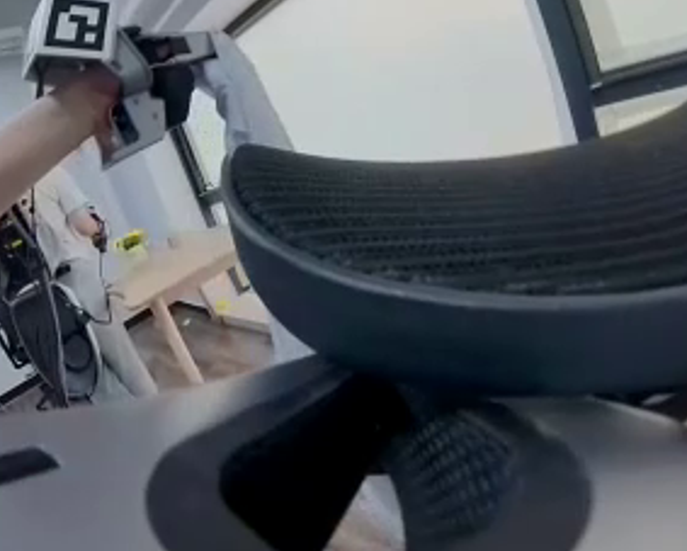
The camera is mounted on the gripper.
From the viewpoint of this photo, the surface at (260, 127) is 34 centimeters away.
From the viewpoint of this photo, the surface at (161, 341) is 273 centimeters away.
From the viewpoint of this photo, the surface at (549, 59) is 90 centimeters away.
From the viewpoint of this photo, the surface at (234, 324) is 261 centimeters away.
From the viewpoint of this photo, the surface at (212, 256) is 148 centimeters away.
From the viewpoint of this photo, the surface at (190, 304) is 315 centimeters away.
